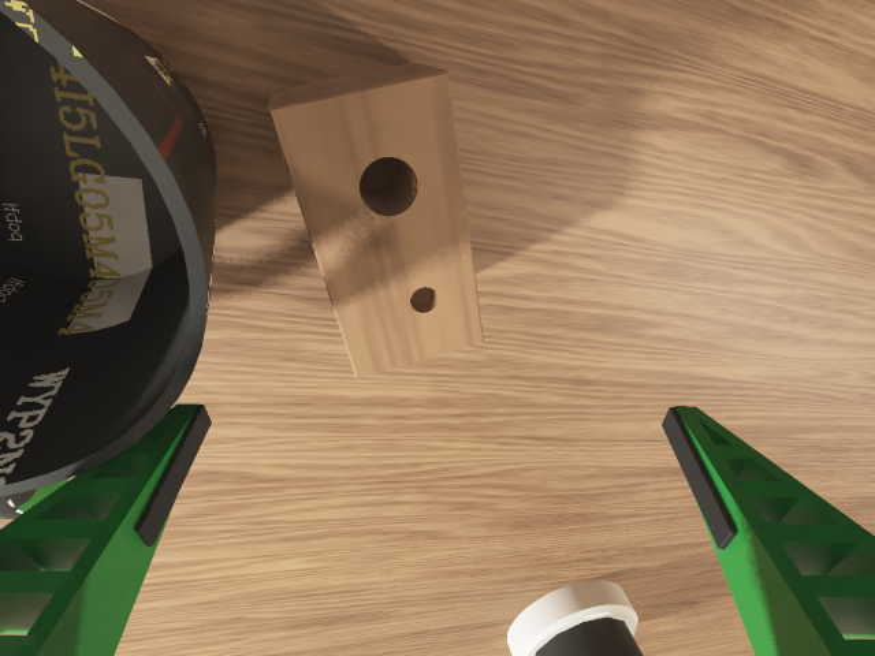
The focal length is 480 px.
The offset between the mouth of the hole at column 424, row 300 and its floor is 0.006 metres.
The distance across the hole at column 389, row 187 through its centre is 0.014 metres.
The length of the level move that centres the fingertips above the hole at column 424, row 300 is 0.013 metres.
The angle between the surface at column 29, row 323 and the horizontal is 83 deg.
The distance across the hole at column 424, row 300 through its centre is 0.008 metres.
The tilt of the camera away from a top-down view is 34 deg.
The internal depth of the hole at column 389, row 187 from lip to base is 0.026 metres.
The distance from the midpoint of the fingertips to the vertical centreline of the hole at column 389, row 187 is 0.044 metres.
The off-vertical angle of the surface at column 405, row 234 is 90 deg.
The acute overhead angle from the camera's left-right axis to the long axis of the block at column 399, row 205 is 81 deg.
